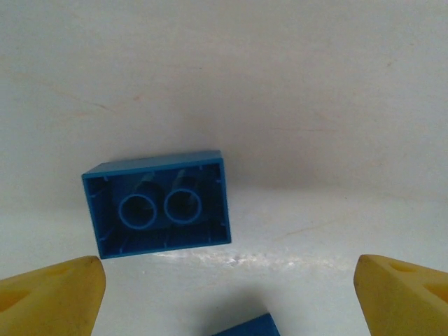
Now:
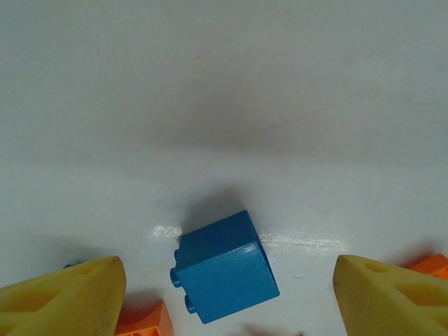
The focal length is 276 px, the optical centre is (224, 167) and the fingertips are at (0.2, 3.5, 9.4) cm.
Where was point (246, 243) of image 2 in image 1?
out of view
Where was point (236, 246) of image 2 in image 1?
out of view
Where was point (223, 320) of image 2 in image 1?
out of view
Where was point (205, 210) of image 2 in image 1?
[226, 313]
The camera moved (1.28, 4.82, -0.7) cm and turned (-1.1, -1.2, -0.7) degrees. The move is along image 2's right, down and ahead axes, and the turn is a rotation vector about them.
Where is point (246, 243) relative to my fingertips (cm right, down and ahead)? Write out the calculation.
Same point in image 1: out of view, so can't triangulate
Depth ≈ 11.8 cm
Right of the camera = (x - centre x) * depth / focal length = (246 - 224) * 11.8 / 276 = 0.9 cm
Down from the camera = (y - centre y) * depth / focal length = (243 - 167) * 11.8 / 276 = 3.2 cm
Offset = (right, down, depth) - fingertips = (0.9, 3.2, 11.8) - (0.2, 3.5, 9.4) = (0.7, -0.3, 2.4) cm
Is that point where the fingertips would close? no
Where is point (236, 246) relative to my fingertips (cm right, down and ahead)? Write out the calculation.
Same point in image 1: out of view, so can't triangulate
Depth ≈ 11.8 cm
Right of the camera = (x - centre x) * depth / focal length = (236 - 224) * 11.8 / 276 = 0.5 cm
Down from the camera = (y - centre y) * depth / focal length = (246 - 167) * 11.8 / 276 = 3.4 cm
Offset = (right, down, depth) - fingertips = (0.5, 3.4, 11.8) - (0.2, 3.5, 9.4) = (0.3, -0.1, 2.4) cm
Is that point where the fingertips would close? no
